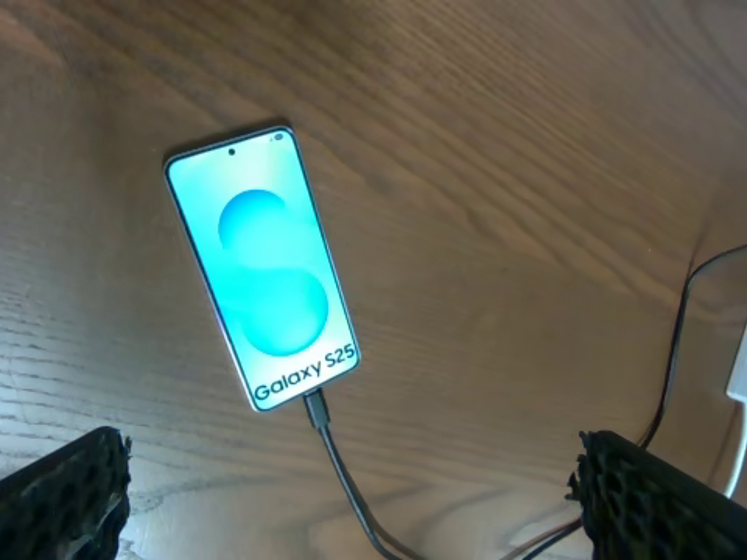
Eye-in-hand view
Q: What lateral offset separates the phone near [238, 184] from the gripper's fingertips?
A: Left: 5.7 cm.
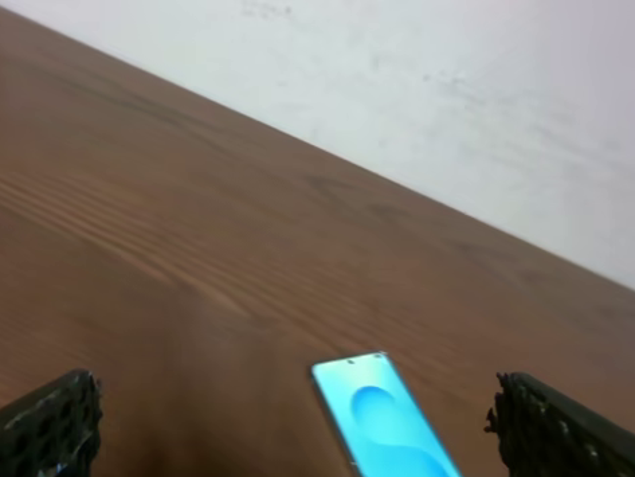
Q: What lateral offset separates the phone near [395, 448] from the gripper's fingertips?
A: Right: 6.2 cm.
